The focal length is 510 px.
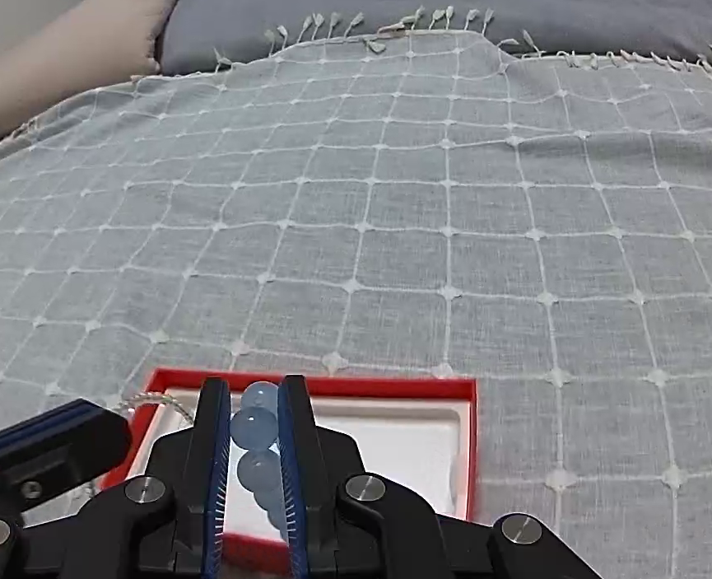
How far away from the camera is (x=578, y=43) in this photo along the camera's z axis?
643 millimetres

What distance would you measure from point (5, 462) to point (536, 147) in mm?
494

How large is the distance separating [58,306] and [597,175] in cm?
52.0

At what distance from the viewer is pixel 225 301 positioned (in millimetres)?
386

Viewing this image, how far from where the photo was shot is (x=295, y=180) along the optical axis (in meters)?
0.498

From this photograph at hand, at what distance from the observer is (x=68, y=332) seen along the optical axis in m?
0.383

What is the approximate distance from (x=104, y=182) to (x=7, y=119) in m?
0.442

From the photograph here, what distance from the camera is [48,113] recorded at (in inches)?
29.60

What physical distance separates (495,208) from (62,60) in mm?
842

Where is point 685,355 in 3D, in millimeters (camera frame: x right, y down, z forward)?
(225, 46, 289)

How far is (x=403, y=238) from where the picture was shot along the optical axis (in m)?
0.414

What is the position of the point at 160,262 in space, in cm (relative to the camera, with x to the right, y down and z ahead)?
(-17.6, -2.4, 43.4)

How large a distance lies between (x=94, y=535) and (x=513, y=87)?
0.645 meters

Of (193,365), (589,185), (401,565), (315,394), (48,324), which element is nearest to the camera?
(401,565)

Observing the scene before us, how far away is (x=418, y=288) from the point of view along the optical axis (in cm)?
37.1

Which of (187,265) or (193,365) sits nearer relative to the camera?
(193,365)

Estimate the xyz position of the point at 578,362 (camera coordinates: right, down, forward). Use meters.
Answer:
(0.145, 0.047, 0.304)

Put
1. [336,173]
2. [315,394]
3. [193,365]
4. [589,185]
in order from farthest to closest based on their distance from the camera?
1. [336,173]
2. [589,185]
3. [193,365]
4. [315,394]

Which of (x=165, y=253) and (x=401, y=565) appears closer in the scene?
(x=401, y=565)

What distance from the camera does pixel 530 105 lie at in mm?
551

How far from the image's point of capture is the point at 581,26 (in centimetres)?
64.6

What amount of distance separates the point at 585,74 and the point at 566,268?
1.152 feet

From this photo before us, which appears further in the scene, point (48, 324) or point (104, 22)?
point (104, 22)
